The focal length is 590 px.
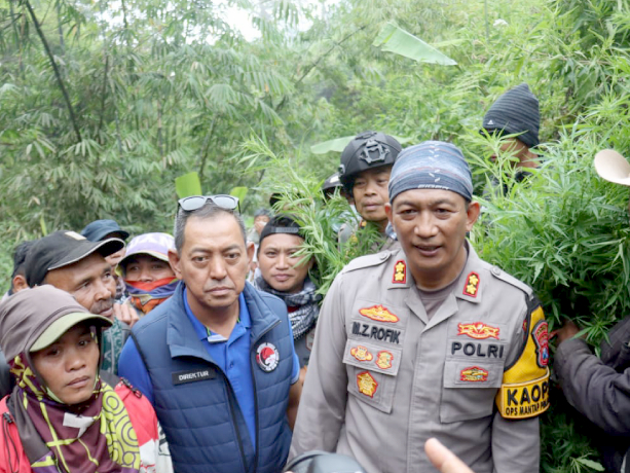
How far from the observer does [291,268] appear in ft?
11.5

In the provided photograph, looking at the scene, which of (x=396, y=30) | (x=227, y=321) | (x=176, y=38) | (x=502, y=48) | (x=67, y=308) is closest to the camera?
(x=67, y=308)

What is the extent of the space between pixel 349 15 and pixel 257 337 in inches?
401

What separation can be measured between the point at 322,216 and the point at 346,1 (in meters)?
9.52

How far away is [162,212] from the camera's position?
10205 millimetres

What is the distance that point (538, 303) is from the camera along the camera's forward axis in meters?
2.33

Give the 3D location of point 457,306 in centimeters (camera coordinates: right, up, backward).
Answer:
(55, -27, -231)

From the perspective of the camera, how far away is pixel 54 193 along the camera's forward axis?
27.4 feet

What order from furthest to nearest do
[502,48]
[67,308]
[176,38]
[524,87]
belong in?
1. [176,38]
2. [502,48]
3. [524,87]
4. [67,308]

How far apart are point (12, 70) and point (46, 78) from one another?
1595 mm

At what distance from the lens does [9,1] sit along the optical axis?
7.69 meters

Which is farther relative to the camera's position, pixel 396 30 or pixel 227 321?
pixel 396 30

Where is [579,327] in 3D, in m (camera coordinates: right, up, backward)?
(1.10, -0.38, -2.53)

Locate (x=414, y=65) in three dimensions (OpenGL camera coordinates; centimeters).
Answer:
(174, 300, -1049)

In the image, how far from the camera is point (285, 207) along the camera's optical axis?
11.9ft

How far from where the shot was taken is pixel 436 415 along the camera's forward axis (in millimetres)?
2257

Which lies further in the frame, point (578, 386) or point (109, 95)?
point (109, 95)

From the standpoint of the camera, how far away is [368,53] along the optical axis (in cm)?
1169

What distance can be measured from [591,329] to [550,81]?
6.21 ft

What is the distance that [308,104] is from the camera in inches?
440

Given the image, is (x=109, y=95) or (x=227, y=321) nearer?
(x=227, y=321)

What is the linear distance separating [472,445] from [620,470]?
1.71 feet

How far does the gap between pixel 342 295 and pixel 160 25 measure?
23.8 ft
